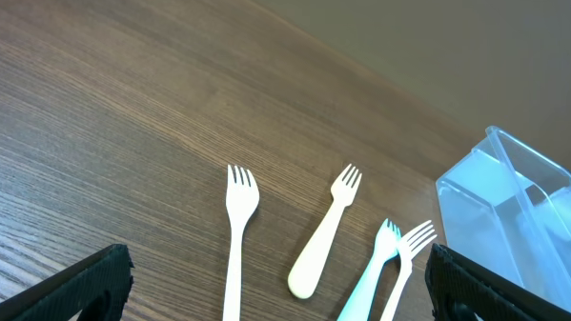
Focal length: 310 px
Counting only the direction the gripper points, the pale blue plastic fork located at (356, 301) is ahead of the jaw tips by 9.3 cm.
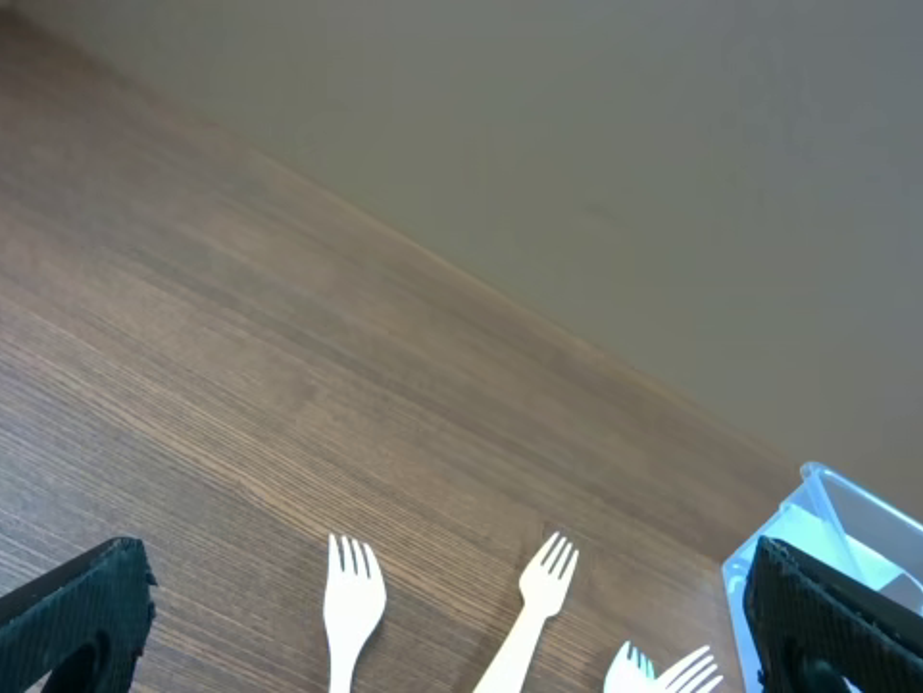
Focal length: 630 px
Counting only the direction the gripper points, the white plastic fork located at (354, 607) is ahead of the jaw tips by 12.0 cm.
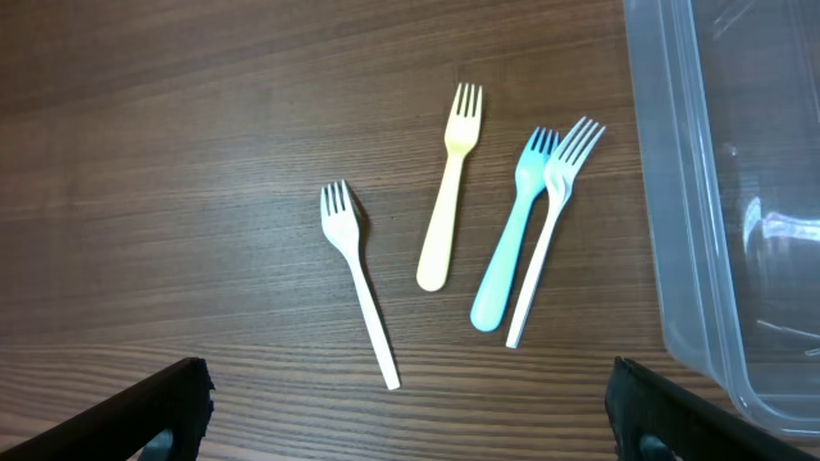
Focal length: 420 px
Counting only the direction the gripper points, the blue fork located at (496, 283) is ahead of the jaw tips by 18.5 cm.
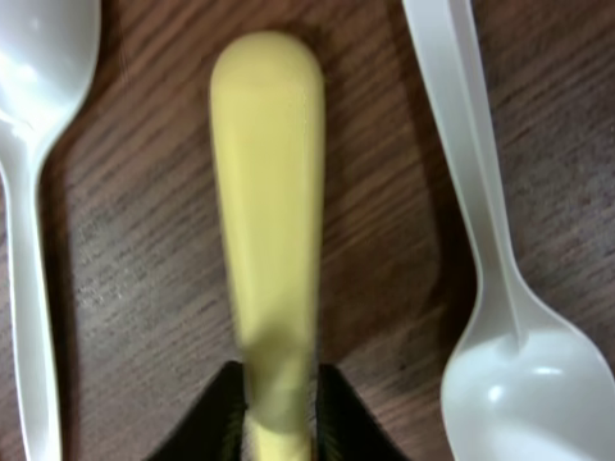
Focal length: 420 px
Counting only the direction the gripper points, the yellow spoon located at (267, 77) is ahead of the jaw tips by 1.2 cm.
